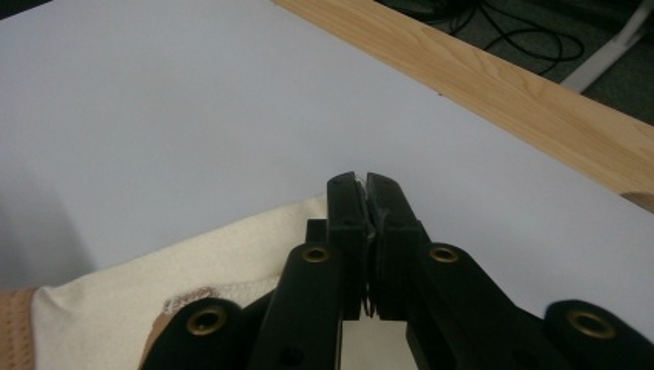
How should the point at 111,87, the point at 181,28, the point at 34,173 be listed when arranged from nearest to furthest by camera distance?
1. the point at 34,173
2. the point at 111,87
3. the point at 181,28

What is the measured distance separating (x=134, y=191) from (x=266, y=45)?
0.549 ft

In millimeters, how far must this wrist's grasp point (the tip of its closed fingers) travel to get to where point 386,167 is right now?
105

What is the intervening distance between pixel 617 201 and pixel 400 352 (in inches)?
6.09

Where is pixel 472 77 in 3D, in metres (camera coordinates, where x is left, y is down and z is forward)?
(-0.126, -0.092, 0.289)

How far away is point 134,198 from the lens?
209 millimetres

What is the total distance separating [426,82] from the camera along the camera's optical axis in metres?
0.289

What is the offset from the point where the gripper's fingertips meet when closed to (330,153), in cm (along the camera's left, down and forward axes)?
(0.6, -2.7, 10.8)

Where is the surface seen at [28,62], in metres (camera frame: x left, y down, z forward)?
(0.270, -0.111, 0.302)

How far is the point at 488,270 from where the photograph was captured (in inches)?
6.75

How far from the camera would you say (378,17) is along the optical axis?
350 mm

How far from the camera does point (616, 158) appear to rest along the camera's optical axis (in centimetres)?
23.3

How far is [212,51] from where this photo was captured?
0.295 meters

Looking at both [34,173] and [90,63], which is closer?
[34,173]

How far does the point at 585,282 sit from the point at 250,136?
0.210 metres

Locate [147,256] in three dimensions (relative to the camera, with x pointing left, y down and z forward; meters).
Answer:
(0.099, 0.040, 0.185)

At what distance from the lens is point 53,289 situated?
0.576 feet

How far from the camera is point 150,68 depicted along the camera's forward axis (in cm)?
28.7

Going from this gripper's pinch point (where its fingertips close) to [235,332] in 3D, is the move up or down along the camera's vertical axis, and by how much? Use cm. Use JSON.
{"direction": "down", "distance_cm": 1.8}

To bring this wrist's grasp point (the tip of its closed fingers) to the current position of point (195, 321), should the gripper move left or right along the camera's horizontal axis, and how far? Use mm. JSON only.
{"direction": "left", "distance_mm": 31}

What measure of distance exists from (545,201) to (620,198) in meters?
0.044

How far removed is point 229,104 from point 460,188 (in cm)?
17.5

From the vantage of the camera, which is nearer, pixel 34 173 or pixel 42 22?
pixel 34 173

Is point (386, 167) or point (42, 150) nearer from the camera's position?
point (386, 167)

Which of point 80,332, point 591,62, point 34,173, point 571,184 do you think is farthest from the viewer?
point 591,62

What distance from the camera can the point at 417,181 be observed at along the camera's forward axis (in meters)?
0.204

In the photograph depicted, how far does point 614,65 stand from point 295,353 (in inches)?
63.45
